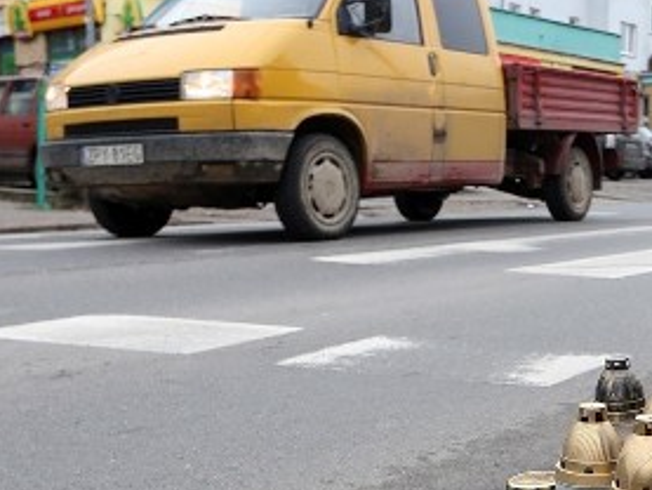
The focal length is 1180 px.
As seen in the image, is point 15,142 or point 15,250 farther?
point 15,142

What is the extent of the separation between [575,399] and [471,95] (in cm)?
705

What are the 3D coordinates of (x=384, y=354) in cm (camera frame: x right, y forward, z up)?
(25, 504, -47)

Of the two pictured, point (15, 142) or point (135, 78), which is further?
point (15, 142)

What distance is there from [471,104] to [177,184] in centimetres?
315

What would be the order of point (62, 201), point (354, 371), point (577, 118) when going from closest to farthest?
1. point (354, 371)
2. point (577, 118)
3. point (62, 201)

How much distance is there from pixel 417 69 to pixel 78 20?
690 inches

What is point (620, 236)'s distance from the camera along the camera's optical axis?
437 inches

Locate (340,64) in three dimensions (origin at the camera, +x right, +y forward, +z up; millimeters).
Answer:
(124, 9481, 1421)

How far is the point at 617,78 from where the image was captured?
13045 millimetres

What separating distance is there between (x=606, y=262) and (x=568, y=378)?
423 centimetres

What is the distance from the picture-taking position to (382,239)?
1036cm

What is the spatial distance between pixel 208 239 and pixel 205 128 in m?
1.78

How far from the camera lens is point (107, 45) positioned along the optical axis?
9.96 meters

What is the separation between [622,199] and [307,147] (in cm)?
1341

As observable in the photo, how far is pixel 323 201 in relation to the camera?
9654mm

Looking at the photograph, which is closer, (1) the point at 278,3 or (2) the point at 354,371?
(2) the point at 354,371

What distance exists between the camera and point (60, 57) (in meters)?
28.2

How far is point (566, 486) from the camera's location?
75.8 inches

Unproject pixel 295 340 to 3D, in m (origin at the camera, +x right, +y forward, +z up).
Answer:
(-0.13, 5.34, -0.43)

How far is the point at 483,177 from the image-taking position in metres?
11.2

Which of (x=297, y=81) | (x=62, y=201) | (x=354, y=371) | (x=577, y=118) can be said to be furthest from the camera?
(x=62, y=201)

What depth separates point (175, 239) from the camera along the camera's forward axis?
1051 centimetres
